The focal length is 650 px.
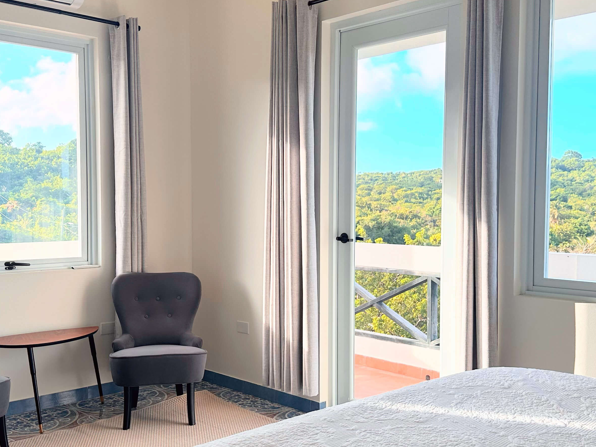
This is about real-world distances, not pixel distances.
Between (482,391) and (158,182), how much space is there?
326cm

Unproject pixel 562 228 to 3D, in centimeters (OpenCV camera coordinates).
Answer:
(122, 2, 304)

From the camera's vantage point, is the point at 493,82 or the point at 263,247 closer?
the point at 493,82

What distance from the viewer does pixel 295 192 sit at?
4.03 metres

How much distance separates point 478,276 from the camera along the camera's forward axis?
3.10 metres

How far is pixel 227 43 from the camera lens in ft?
15.0

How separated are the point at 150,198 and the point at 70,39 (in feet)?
3.95

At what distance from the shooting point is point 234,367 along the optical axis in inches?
181

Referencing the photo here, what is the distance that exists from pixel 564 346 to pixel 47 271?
3.04m

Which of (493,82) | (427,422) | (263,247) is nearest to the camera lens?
(427,422)

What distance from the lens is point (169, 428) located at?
3.71 meters

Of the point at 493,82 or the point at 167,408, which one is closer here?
the point at 493,82

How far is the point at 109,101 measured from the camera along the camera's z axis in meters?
4.41

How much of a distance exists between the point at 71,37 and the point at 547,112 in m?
3.01

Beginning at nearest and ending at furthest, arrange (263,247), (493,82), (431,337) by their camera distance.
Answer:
1. (493,82)
2. (431,337)
3. (263,247)

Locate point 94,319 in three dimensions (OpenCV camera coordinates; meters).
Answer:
(-1.38, 0.65, 4.33)

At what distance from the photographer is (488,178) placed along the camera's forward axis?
3055 millimetres

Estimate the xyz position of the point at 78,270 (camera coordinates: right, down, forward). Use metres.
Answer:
(-1.46, 0.31, 4.25)

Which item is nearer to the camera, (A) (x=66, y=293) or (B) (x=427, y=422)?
(B) (x=427, y=422)

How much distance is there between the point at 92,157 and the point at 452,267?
2.52 meters

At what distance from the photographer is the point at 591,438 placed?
160 centimetres

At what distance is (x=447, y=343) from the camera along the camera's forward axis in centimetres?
344

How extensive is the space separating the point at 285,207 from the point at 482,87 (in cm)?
148
